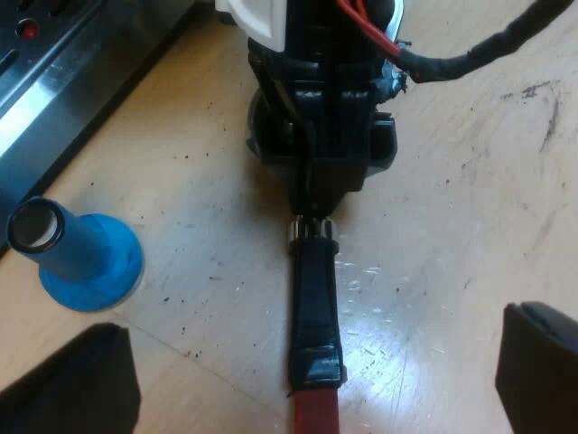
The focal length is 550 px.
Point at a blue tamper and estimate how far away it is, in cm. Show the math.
Pixel: (85, 263)
Endpoints: (60, 302), (84, 214)
Size in the image = sqrt((84 - 60)^2 + (302 - 214)^2) = 91 px
Physical size: about 4.5 cm
Distance from the camera = focal length * physical size / size in the image = 550 * 4.5 / 91 = 27.2 cm
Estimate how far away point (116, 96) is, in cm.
31.5
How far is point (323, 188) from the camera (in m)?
0.22
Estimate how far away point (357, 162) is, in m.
0.20
